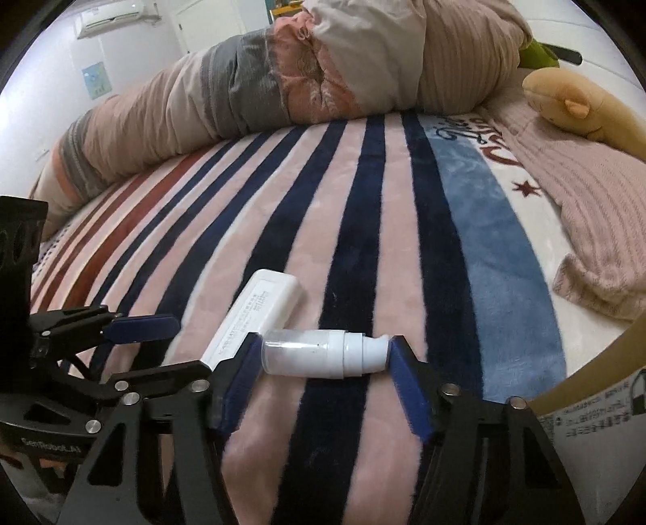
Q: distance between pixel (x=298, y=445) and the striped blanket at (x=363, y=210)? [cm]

17.9

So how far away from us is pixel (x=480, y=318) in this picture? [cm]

12.4

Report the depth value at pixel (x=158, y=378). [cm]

9.0

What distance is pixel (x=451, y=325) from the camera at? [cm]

12.7

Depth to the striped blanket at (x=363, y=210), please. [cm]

20.5

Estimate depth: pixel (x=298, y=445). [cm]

10.1

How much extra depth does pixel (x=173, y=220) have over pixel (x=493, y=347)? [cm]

15.1

